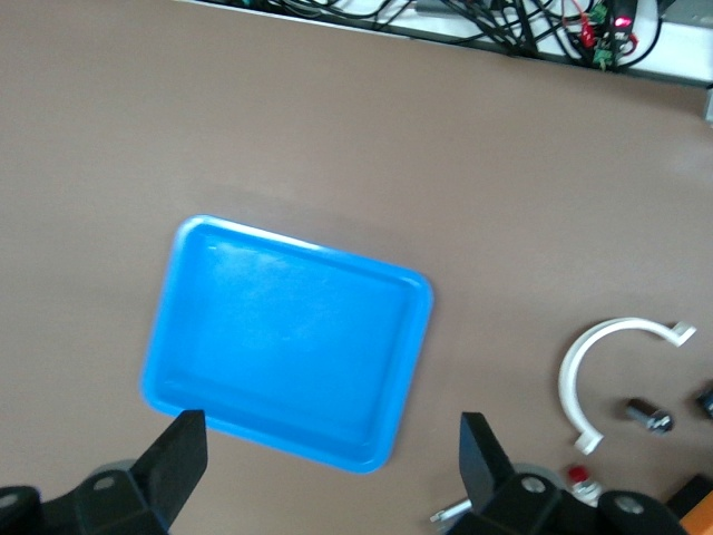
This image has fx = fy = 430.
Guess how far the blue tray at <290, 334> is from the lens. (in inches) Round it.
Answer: 22 inches
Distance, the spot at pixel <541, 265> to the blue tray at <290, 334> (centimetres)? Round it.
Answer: 34 centimetres
